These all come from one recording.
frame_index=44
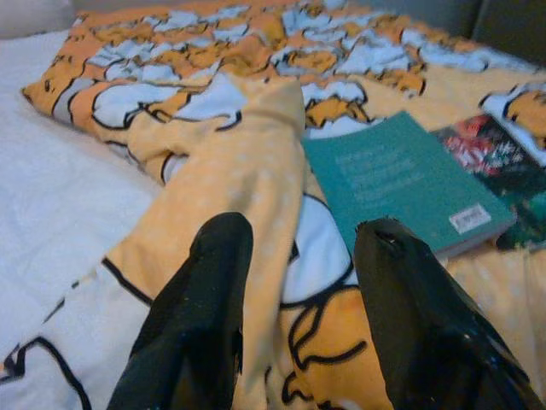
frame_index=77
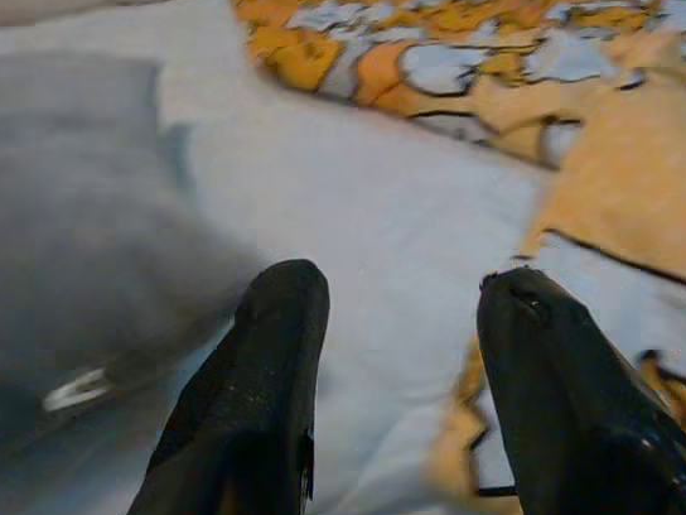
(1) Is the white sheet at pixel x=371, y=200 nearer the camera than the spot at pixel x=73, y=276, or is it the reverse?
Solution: The spot at pixel x=73, y=276.
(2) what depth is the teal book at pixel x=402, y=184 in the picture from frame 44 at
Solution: 13.7 in.
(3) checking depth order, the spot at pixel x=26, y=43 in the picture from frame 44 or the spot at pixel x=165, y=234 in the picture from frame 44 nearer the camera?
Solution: The spot at pixel x=165, y=234 in the picture from frame 44.
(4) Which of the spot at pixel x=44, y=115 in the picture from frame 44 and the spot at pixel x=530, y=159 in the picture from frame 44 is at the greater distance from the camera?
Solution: The spot at pixel x=44, y=115 in the picture from frame 44.
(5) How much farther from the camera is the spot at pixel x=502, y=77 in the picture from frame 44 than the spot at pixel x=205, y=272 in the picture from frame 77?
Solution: 12.7 in.
